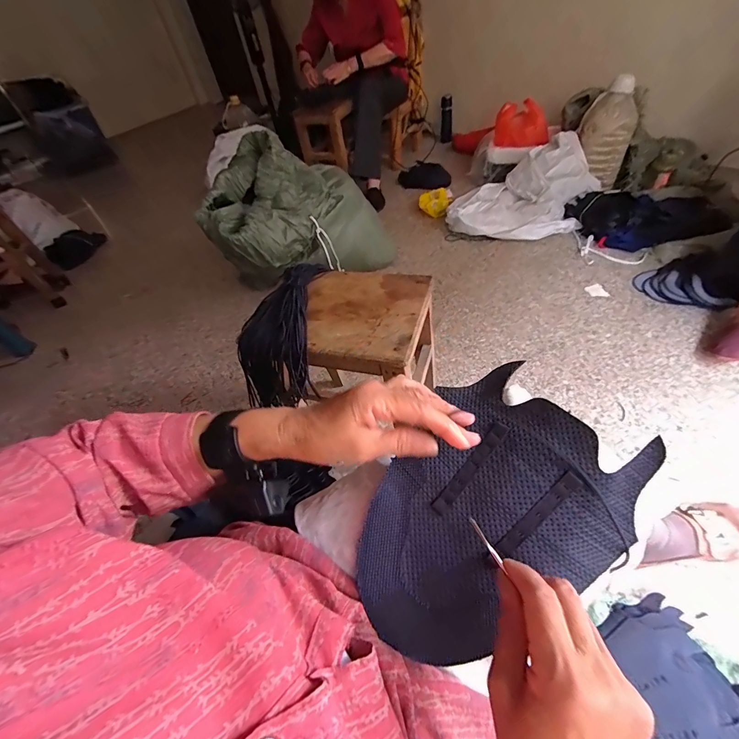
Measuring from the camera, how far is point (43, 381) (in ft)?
4.19

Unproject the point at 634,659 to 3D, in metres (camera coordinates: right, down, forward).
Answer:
(0.429, 0.469, 0.580)

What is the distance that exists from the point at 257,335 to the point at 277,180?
0.68m

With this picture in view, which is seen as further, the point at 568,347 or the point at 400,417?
the point at 568,347

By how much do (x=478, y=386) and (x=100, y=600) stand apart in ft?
1.03

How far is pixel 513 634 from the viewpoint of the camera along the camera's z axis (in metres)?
0.22

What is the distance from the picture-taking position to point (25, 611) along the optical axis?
0.18m

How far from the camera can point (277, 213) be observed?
108.1cm

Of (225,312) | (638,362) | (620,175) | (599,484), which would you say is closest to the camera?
(599,484)

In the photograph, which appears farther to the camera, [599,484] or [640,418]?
[640,418]

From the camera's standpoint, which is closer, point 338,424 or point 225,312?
point 338,424

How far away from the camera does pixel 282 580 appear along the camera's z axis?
0.27 m

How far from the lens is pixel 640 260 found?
124.5cm

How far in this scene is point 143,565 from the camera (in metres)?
0.21

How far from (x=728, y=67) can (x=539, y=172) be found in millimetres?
1187

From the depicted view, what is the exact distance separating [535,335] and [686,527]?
2.205ft

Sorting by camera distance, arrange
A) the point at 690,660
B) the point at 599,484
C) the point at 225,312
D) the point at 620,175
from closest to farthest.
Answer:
the point at 599,484
the point at 690,660
the point at 225,312
the point at 620,175

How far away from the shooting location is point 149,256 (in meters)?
1.65

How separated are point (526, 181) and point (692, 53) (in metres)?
1.17

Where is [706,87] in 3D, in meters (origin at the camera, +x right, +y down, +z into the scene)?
(1.603, -1.341, 1.706)

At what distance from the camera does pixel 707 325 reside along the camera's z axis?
1028 mm

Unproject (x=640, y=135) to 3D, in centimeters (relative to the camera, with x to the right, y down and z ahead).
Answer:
(103.5, -89.3, 136.9)

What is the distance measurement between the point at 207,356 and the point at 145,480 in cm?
98.0
